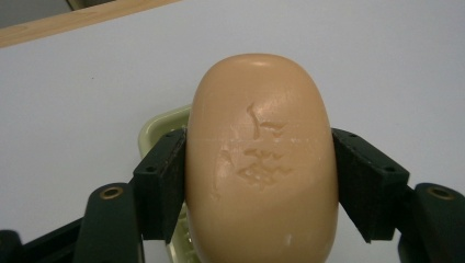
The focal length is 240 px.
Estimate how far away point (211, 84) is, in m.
0.085
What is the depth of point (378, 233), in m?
0.069
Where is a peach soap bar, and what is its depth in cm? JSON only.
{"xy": [262, 178], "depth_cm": 7.1}
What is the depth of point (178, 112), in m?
0.176
